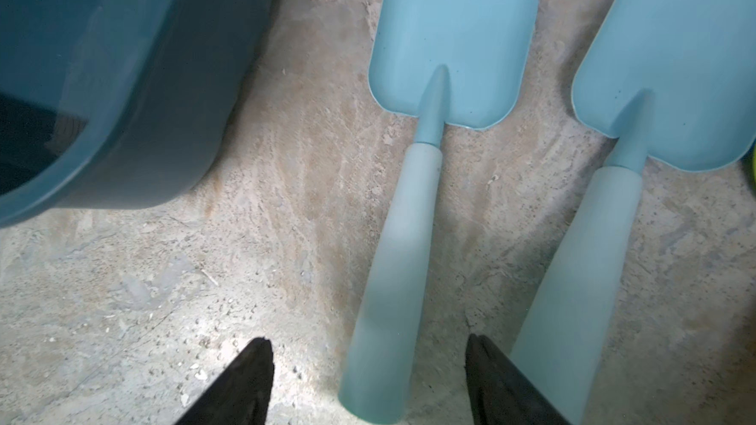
Would shoving the pale blue shovel at pixel column 669, row 79 rightward bring it closer to the middle of the picture?
A. no
B. yes
A
The pale blue shovel at pixel column 669, row 79 never gets reached by a sideways scan starting at the image centre if the scan goes which way, right or left?
A. right
B. left
B
